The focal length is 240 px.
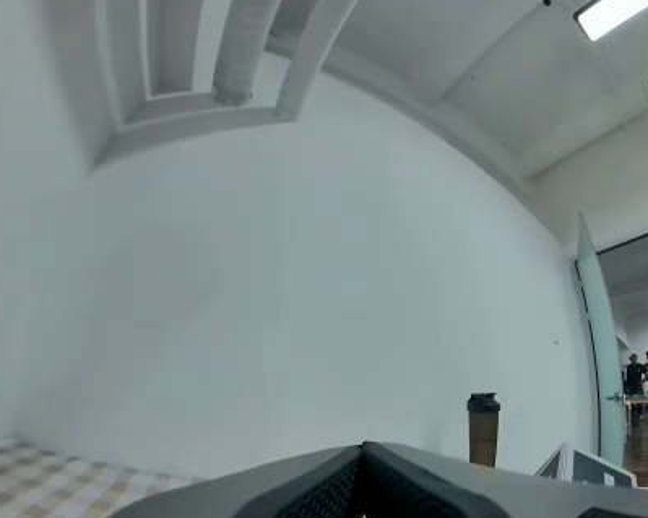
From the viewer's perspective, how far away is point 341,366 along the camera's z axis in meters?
0.59

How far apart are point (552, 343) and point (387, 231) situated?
1340 mm

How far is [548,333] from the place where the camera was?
1064 mm

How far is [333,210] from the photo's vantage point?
2.577 ft

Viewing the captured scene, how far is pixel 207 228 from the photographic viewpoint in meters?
0.62

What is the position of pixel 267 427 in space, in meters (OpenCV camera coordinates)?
(-0.144, 0.370, 0.469)

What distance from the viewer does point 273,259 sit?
0.65 metres

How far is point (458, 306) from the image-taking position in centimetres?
83.5

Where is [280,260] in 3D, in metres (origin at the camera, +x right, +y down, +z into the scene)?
(-0.114, 0.003, 0.655)

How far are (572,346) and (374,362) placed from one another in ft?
5.94

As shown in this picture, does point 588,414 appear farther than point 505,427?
Yes

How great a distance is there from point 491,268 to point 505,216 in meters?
0.54

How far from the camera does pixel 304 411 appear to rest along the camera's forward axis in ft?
1.68

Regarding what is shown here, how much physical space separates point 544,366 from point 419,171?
126.9cm

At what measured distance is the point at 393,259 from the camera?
2.627 ft

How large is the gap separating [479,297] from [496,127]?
72.95 inches

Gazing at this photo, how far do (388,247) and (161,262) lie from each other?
0.65m

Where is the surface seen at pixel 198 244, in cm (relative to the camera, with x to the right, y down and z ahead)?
(-30.5, -4.4, 59.8)

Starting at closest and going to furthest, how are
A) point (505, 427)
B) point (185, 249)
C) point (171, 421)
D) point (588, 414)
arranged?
1. point (171, 421)
2. point (185, 249)
3. point (505, 427)
4. point (588, 414)

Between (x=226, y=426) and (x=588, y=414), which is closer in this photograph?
(x=226, y=426)

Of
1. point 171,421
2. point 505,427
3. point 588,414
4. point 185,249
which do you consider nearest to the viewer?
point 171,421

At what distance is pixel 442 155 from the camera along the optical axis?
1.23 metres

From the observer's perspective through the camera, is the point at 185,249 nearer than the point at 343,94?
Yes
